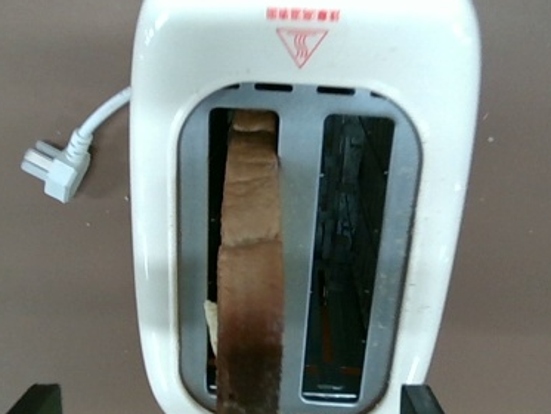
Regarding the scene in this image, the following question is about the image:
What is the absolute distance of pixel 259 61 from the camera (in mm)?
193

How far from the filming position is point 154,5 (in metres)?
0.190

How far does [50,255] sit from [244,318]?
11.60 inches

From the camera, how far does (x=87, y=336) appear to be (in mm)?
438

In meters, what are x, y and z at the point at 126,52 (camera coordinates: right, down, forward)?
(-0.093, -0.097, 0.353)

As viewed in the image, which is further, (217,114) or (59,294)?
(59,294)

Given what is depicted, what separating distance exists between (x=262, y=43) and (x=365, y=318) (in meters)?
0.122

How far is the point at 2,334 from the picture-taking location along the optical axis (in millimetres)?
441

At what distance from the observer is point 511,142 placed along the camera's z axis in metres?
0.368

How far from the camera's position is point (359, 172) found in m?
0.232

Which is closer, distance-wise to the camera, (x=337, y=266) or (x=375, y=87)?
(x=375, y=87)

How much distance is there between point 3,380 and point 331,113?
1.273 feet

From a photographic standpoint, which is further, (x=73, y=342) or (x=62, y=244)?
(x=73, y=342)

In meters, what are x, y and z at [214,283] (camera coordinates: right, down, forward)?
(-0.025, 0.031, 0.238)

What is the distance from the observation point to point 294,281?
0.232m

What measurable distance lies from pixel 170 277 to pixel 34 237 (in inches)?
8.67

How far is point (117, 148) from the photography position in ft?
1.239
